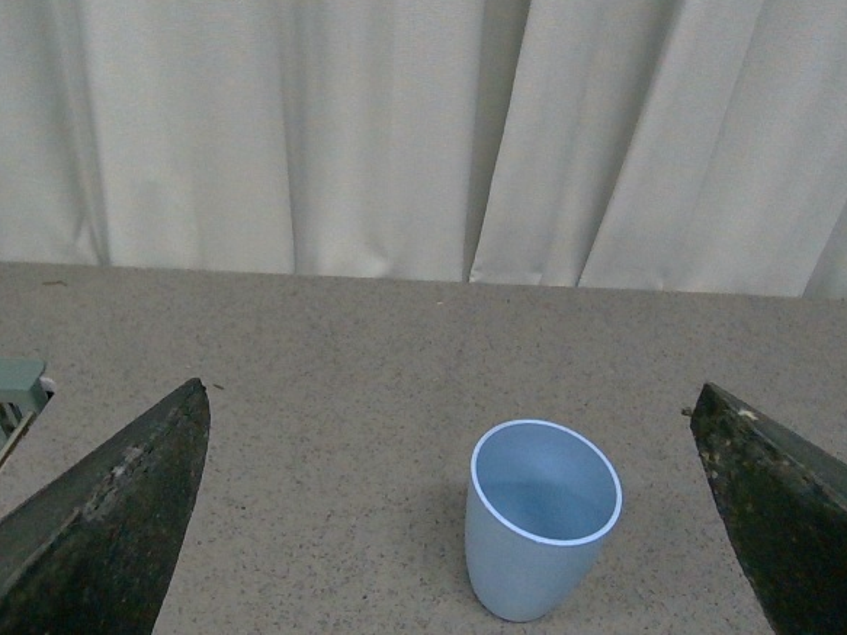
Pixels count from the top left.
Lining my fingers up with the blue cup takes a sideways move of 83 mm to the right.
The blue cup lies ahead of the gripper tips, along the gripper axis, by 169 mm.
